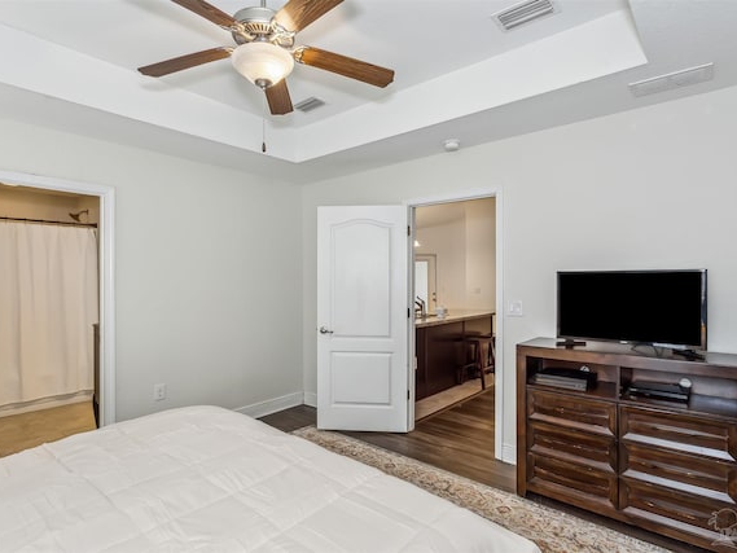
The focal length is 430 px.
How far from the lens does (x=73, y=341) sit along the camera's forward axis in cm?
471

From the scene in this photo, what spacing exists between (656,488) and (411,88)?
280cm

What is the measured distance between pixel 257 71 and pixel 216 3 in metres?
0.70

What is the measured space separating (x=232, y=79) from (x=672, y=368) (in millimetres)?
3146

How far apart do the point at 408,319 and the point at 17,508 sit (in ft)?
9.40

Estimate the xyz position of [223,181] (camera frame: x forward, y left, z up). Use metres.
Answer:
(3.94, 1.34, 0.87)

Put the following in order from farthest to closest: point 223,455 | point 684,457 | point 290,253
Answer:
1. point 290,253
2. point 684,457
3. point 223,455

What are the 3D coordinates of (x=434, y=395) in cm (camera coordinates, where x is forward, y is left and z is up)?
(485, -75, -135)

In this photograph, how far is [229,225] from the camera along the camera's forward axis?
3994 millimetres

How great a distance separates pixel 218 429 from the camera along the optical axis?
2.02 metres

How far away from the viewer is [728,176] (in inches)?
94.2

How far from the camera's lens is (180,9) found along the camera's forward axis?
7.03 ft

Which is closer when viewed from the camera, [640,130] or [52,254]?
[640,130]

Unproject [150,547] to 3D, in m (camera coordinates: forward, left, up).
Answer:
(1.16, 0.59, -0.74)

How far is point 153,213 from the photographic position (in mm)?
3472

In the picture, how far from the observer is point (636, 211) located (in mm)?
2676

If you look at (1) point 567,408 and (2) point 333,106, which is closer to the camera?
(1) point 567,408

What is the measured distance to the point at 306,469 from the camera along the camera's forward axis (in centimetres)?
160

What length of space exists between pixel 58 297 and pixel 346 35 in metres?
4.26

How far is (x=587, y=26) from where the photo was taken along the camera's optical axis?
2249 millimetres

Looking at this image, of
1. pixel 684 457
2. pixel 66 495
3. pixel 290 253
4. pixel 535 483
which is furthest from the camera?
pixel 290 253

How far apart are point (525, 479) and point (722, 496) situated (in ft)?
3.09

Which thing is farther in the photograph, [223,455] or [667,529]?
[667,529]
